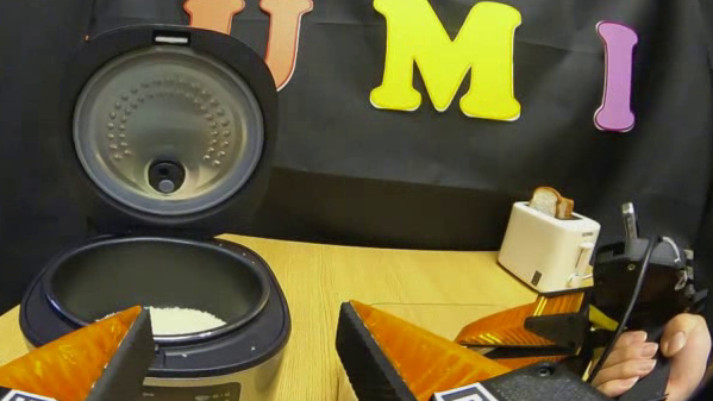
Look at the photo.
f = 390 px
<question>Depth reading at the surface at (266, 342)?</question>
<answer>It's about 24.6 cm away.</answer>
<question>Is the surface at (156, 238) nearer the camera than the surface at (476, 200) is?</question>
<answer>yes</answer>
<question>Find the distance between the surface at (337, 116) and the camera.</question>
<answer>82.9 cm or so.</answer>
